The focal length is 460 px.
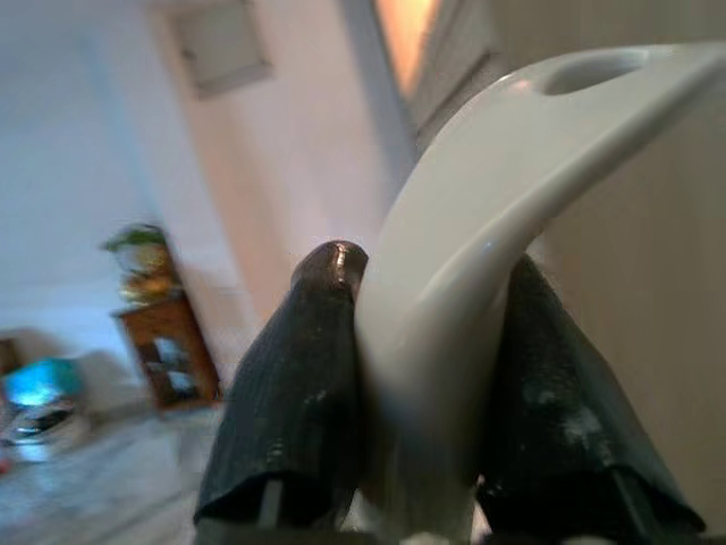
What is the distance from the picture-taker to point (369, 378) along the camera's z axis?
63 millimetres

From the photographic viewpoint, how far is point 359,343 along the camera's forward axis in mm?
65

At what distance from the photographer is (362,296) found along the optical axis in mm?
67

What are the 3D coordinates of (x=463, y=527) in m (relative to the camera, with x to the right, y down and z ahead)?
(0.015, 0.039, 0.067)

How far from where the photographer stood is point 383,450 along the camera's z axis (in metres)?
0.065

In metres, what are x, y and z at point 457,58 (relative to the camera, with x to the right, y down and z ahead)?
(0.171, -0.369, 0.814)

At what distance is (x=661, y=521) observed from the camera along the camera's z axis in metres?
0.072

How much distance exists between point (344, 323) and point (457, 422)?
0.068 feet

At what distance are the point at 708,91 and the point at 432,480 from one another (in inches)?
2.98

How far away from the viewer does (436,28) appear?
3.055 ft

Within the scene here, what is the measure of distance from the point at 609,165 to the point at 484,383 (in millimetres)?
45

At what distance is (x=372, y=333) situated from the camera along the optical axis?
6.2 centimetres

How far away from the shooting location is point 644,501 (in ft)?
0.235

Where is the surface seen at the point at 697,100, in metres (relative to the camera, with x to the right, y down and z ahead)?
(0.055, -0.027, 0.075)

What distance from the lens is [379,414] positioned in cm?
6.3
